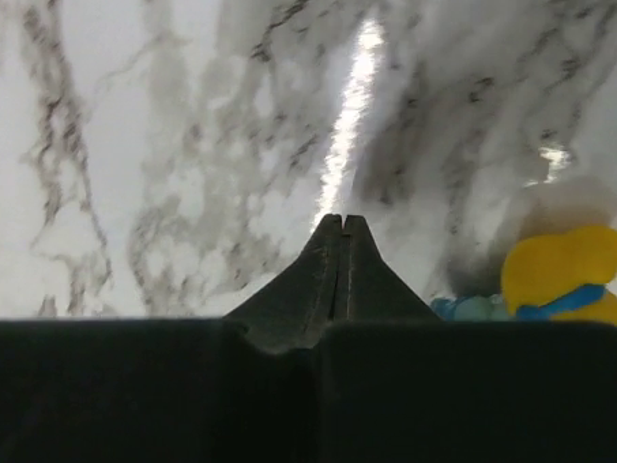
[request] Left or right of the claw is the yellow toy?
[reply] right
